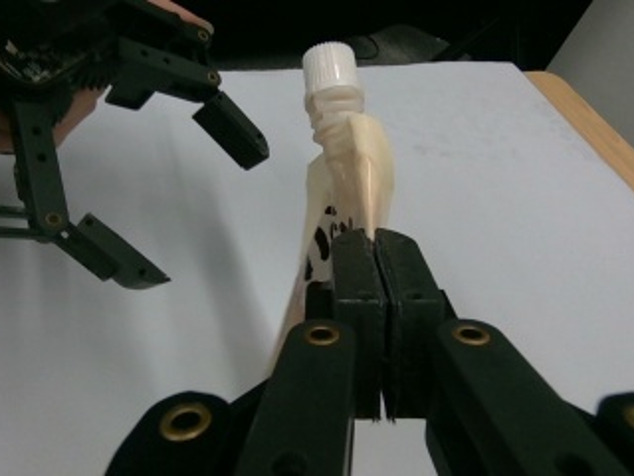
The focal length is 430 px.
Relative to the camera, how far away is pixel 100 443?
7.85 inches

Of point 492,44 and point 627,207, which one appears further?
point 492,44

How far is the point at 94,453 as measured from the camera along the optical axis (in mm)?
197

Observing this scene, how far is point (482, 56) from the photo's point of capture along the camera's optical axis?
140.0cm

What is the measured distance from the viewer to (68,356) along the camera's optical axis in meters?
0.22

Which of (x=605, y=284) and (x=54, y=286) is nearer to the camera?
(x=54, y=286)

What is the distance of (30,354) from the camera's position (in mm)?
219

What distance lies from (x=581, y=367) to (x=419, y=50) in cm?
163.5

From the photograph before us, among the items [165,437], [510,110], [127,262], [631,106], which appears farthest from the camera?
[631,106]

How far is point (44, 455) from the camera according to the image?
0.635ft

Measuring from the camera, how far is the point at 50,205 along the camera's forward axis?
0.516 ft

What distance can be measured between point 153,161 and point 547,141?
1.140 ft

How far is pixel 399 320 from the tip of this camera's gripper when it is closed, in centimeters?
3.5

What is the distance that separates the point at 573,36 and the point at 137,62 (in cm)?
164.7

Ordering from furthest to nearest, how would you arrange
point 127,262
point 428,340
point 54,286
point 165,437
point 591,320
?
point 591,320 → point 54,286 → point 127,262 → point 428,340 → point 165,437

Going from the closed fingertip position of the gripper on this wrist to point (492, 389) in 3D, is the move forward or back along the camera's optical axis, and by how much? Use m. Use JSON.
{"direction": "back", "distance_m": 0.055}

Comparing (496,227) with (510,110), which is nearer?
(496,227)

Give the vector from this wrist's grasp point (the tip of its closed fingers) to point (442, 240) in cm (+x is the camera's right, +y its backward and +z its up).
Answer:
(7.7, -19.3, 0.6)

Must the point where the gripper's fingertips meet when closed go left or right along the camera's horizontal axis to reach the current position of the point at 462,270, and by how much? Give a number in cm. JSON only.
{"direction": "right", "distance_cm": 8.7}

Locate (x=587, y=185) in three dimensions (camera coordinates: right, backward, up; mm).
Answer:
(238, -368, 46)

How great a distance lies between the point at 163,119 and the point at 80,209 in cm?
10.0

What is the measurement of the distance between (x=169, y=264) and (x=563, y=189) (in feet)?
1.05

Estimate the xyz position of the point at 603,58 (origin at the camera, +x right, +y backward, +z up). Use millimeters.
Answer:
(913, -1330, 572)

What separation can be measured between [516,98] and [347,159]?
1.328ft

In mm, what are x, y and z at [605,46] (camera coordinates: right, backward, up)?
(906, -1312, 602)

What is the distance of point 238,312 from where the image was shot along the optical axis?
249mm

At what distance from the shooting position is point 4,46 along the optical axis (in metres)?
0.15
